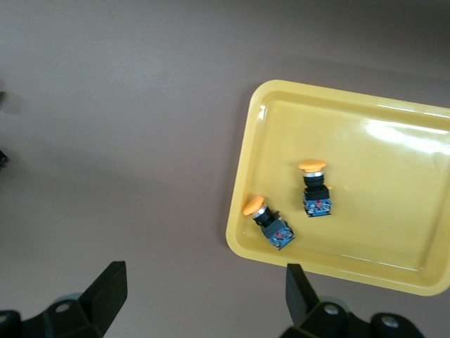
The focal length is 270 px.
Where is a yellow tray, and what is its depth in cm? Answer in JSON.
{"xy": [384, 147], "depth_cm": 39.4}
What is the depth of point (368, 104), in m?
0.364
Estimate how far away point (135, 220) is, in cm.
45.6
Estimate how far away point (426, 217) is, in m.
0.403
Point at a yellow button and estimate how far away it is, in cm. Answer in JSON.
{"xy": [255, 204], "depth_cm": 39.5}
